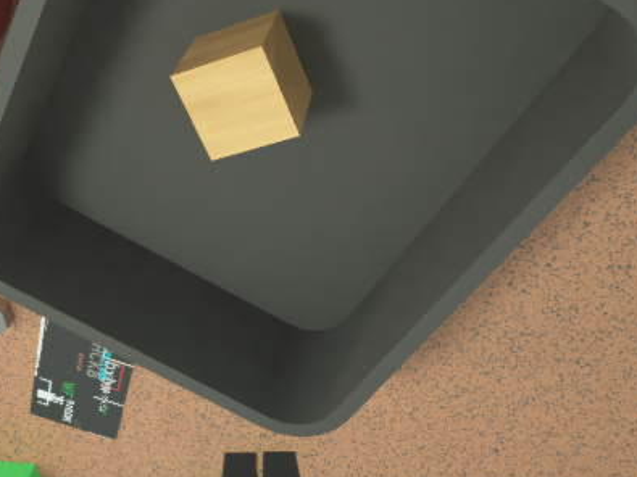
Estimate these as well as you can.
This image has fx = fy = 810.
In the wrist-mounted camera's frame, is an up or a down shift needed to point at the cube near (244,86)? up
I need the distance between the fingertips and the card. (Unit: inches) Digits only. 12.9
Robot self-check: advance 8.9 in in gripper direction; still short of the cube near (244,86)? No
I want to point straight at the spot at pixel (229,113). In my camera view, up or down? up
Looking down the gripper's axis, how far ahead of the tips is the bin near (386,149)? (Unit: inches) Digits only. 7.9
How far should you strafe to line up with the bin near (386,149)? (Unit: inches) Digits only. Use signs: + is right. +2.3
